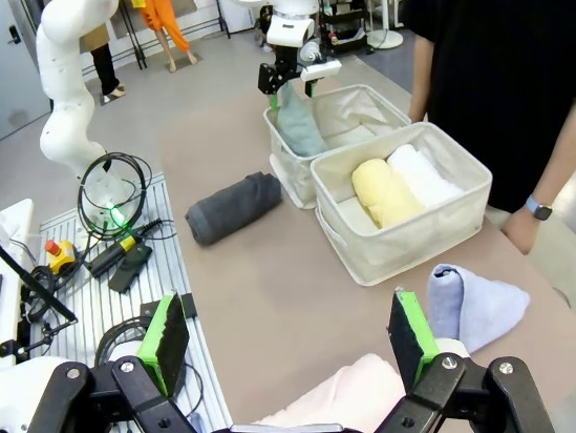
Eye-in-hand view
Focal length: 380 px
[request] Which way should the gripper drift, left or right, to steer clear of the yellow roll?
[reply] left
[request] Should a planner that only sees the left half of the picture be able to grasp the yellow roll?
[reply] no
